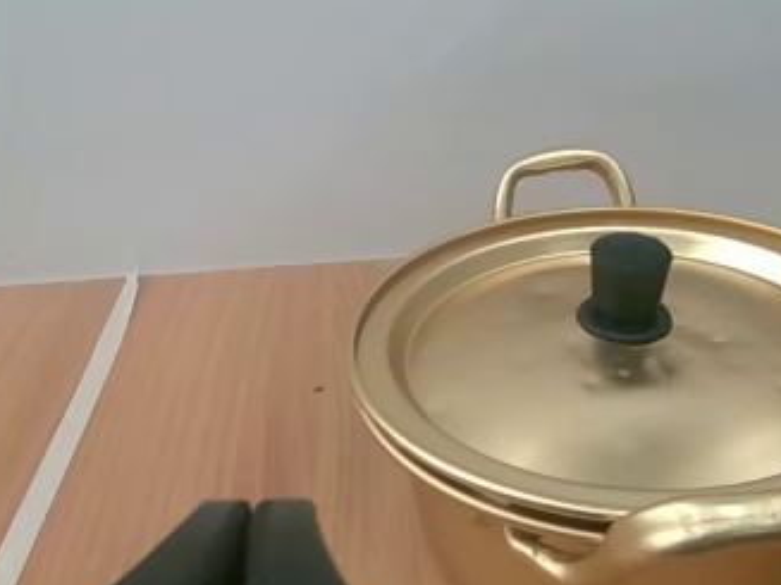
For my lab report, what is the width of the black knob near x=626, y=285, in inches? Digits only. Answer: 0.8
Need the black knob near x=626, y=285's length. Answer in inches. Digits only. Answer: 1.3
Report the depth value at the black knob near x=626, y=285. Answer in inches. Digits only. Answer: 10.4
